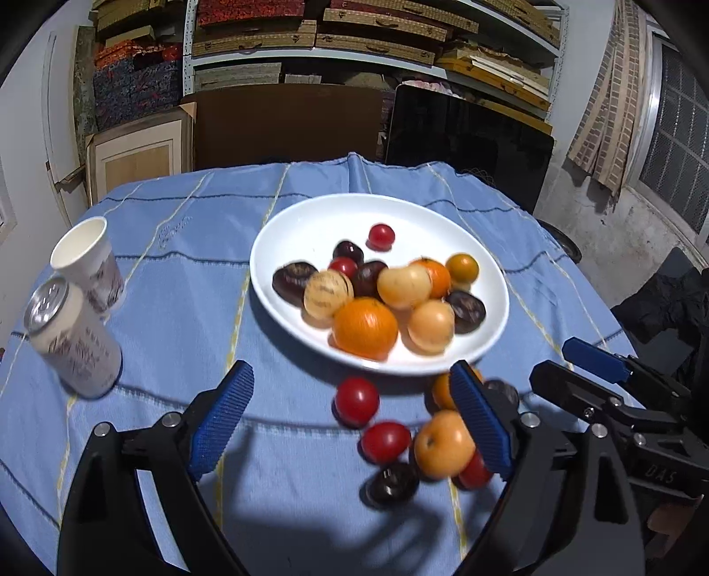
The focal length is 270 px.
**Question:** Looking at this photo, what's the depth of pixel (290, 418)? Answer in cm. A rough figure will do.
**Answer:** It's about 17 centimeters away.

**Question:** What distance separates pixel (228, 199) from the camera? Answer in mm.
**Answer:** Its depth is about 376 millimeters.

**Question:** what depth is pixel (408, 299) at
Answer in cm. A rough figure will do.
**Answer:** The camera is 20 centimeters from pixel (408, 299).

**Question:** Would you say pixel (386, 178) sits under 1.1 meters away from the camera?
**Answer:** yes

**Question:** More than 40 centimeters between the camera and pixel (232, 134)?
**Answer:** yes

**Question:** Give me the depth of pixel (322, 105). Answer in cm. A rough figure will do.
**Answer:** Estimated at 96 centimeters.

